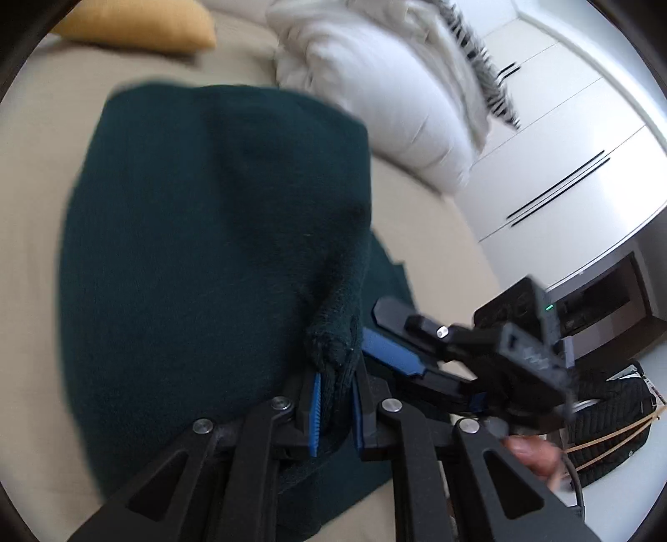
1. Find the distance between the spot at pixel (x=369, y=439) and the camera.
66 mm
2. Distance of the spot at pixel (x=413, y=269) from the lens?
343 mm
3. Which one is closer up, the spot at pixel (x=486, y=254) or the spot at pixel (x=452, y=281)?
the spot at pixel (x=452, y=281)
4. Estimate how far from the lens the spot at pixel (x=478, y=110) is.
449 mm
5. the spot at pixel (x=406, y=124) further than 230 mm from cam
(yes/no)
yes
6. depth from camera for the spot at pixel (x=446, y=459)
61 mm
